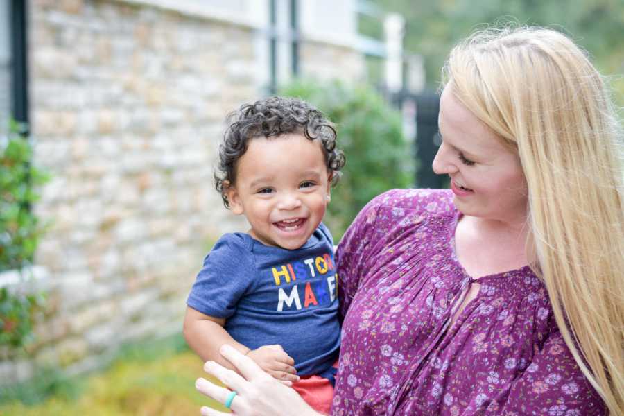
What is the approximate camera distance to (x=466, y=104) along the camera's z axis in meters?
1.91

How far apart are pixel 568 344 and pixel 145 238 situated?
485 centimetres

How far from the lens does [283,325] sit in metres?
2.25

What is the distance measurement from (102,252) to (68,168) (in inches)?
28.9

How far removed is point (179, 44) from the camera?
655cm

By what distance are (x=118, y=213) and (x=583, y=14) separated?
2774 centimetres

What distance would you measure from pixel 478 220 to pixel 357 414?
2.13 feet

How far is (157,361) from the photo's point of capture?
5.80 m

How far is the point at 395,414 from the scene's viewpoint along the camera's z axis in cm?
196

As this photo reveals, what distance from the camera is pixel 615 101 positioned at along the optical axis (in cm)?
211

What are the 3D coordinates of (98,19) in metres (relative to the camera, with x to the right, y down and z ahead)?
(-1.54, -1.36, 5.54)

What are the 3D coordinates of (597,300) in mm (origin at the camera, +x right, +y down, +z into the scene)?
(679, 220, 1829)

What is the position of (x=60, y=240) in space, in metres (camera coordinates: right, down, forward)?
(-1.72, 0.23, 5.27)

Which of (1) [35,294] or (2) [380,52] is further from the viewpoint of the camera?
(2) [380,52]

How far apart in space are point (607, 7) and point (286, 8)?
24.3m

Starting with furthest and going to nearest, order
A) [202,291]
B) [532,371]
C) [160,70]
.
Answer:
[160,70] → [202,291] → [532,371]

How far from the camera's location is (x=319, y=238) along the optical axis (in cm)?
245

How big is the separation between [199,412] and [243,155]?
2.97m

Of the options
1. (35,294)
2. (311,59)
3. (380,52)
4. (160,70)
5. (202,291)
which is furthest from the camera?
(380,52)

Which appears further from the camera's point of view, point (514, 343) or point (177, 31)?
point (177, 31)

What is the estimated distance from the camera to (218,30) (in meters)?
7.17

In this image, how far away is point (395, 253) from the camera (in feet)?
7.22

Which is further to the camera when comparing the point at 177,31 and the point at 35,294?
the point at 177,31
